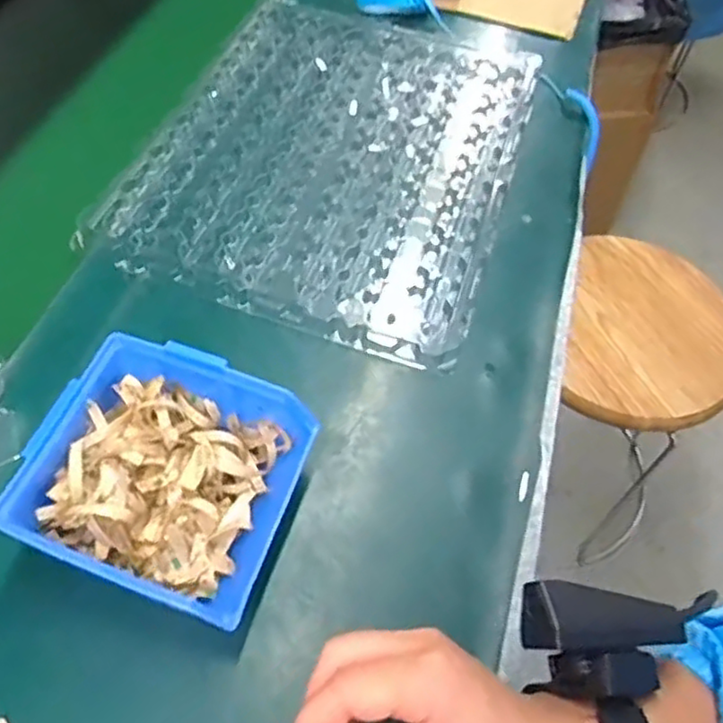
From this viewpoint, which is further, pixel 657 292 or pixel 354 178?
pixel 657 292

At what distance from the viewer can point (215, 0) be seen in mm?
716

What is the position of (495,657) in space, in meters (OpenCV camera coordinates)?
(0.071, 0.156, 0.382)

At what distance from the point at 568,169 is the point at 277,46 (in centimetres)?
30.9

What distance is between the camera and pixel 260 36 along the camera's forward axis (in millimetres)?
645

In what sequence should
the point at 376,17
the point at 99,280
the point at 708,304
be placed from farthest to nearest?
the point at 708,304 → the point at 376,17 → the point at 99,280

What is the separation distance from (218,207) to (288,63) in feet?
0.66

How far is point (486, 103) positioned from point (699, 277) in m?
0.46

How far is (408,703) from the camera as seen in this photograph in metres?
0.29

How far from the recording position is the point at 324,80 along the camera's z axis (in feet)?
2.02

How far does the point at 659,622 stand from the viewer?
0.33 metres

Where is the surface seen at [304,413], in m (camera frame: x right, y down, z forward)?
(-0.033, 0.028, 0.392)

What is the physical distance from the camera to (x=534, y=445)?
1.458 feet

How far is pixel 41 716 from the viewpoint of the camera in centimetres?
34.7

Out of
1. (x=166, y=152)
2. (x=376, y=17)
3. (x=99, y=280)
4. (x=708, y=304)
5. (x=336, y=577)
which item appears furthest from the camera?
(x=708, y=304)

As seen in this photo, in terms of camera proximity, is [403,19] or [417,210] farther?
[403,19]

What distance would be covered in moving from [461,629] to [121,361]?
24.7 centimetres

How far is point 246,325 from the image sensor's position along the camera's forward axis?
1.573ft

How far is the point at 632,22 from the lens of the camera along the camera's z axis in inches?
45.28

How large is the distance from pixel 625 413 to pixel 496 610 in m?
0.47

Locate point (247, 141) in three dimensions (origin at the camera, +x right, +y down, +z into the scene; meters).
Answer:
(-0.100, -0.193, 0.561)

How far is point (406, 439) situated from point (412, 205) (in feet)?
0.66

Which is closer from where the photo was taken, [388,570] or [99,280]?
[388,570]
